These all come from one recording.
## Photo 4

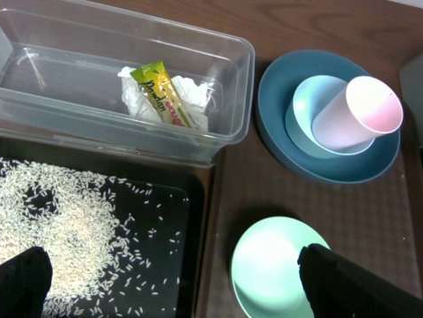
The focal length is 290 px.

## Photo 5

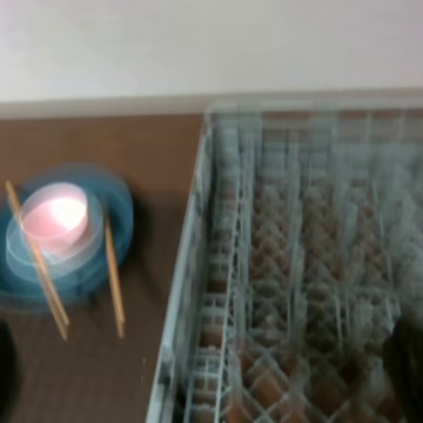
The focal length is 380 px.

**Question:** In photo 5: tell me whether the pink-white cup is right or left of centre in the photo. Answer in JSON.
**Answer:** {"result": "left"}

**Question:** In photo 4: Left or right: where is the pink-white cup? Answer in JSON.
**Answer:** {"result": "right"}

